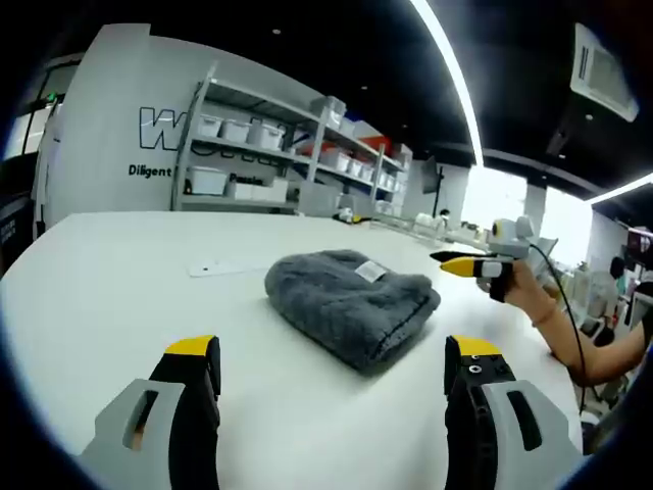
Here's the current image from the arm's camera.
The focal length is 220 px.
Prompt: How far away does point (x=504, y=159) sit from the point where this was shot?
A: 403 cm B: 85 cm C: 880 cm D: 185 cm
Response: A

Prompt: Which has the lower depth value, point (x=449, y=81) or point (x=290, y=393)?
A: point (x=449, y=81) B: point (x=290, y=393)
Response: B

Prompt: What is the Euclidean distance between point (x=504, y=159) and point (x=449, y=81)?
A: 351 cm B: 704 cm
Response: A

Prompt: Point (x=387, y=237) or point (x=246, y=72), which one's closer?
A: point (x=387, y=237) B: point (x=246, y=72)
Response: A

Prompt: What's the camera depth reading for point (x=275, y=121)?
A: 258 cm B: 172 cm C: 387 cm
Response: A

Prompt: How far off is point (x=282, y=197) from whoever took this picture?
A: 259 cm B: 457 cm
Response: A

